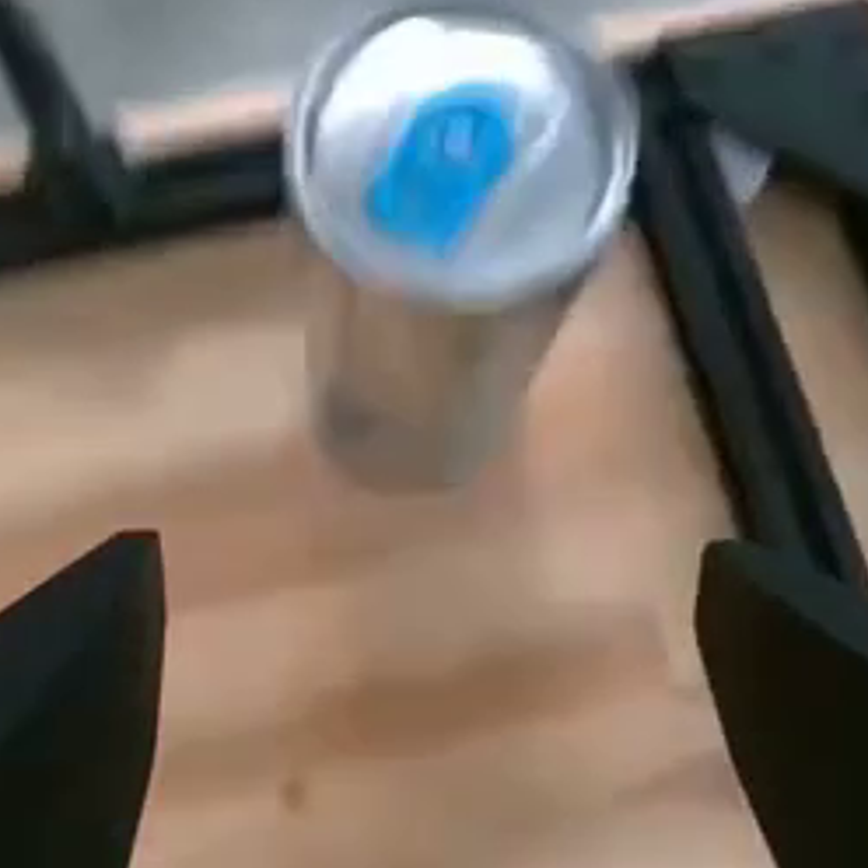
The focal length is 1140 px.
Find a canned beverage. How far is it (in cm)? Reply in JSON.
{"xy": [460, 127], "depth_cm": 17.1}
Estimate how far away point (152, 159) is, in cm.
29.5
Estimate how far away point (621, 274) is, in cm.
30.9
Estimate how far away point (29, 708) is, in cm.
6.9
